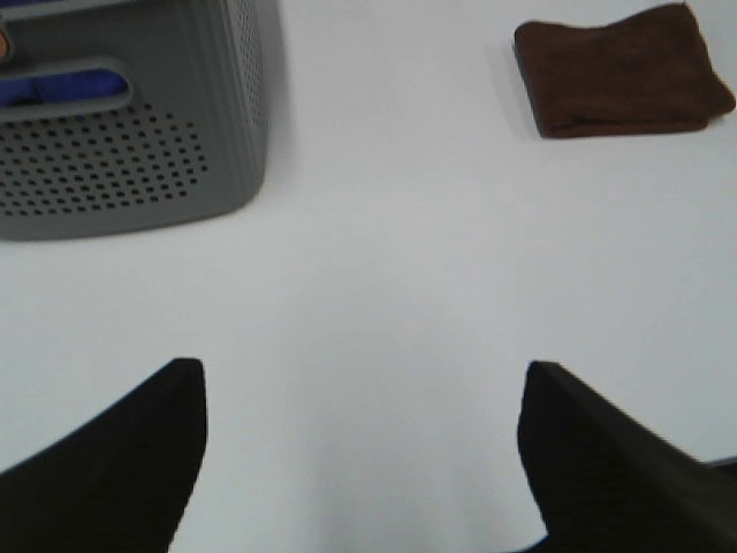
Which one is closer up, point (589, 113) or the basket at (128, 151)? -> The basket at (128, 151)
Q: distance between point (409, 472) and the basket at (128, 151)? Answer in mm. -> About 280 mm
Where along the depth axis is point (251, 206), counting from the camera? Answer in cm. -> About 47.6 cm
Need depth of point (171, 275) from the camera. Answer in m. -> About 0.435 m
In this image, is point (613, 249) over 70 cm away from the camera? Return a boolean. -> False
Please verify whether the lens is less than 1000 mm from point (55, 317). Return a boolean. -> True
